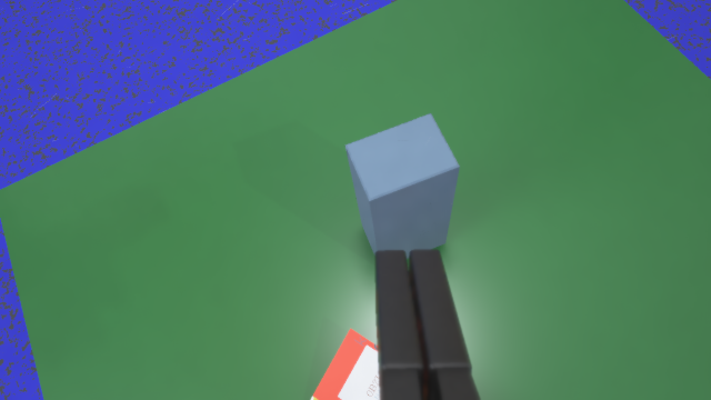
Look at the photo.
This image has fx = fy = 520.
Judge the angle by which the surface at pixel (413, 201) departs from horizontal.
90°.
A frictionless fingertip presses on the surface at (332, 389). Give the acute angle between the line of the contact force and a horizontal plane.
69°.
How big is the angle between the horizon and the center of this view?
65°.
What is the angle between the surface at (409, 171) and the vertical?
90°.
